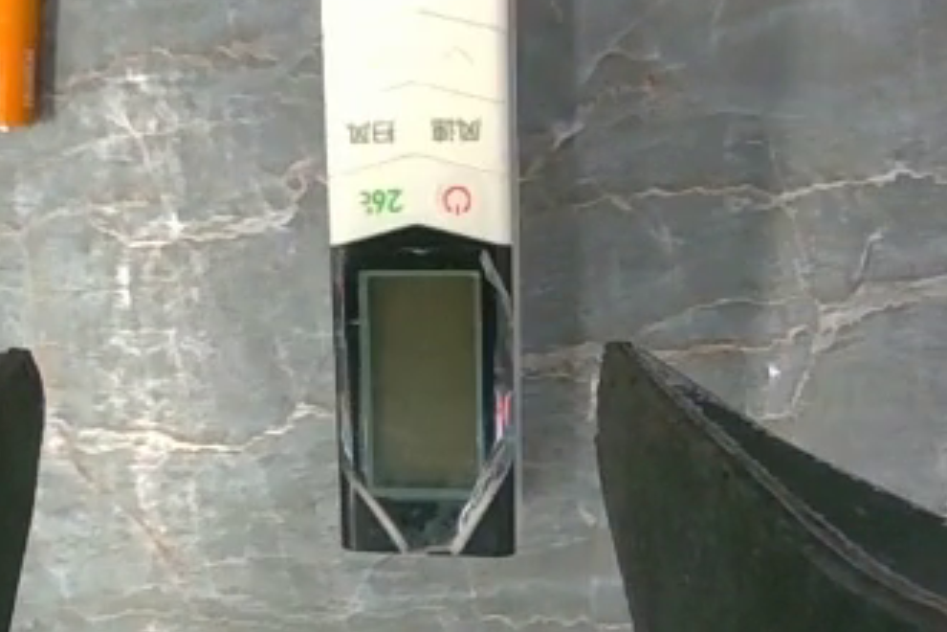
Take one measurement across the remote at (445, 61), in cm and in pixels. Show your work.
Real span ≈ 2.9 cm
Opposite edges: (324, 65), (511, 59)
Span in pixels = √((511 - 324)² + (65 - 59)²) = 187 px
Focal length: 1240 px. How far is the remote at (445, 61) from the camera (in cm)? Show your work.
Depth = focal length × real span / span in pixels = 1240 × 2.9 / 187 = 19.2 cm
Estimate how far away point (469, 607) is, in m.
0.228
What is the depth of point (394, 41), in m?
0.191
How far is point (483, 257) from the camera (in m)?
0.192
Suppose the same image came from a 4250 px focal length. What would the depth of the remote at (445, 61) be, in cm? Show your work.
Depth = focal length × real span / span in pixels = 4250 × 2.9 / 187 = 65.9 cm
